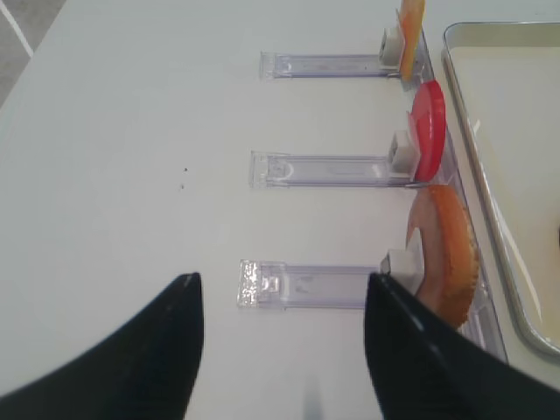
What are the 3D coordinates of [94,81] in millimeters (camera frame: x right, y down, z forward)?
(-209, -122, 485)

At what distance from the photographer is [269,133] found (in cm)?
43.0

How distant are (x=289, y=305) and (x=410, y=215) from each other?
11.3cm

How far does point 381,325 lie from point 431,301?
0.177m

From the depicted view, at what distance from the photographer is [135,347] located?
0.079 metres

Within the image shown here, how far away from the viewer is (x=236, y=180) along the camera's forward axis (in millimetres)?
396

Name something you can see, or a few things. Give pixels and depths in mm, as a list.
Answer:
- tomato slice (429, 131): 335 mm

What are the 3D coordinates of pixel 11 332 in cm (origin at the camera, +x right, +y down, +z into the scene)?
(-19.9, 10.6, 32.0)

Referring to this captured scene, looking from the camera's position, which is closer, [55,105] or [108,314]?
[108,314]

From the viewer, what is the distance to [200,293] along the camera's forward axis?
12.1 centimetres

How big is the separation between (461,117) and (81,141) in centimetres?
38.0

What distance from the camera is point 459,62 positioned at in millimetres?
483

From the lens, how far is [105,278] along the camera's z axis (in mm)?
343

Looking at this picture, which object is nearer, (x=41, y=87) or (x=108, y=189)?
(x=108, y=189)

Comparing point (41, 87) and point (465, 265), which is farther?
point (41, 87)

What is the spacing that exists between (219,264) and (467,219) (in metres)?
0.190

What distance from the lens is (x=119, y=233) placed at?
36.8 centimetres

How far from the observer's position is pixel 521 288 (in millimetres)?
327
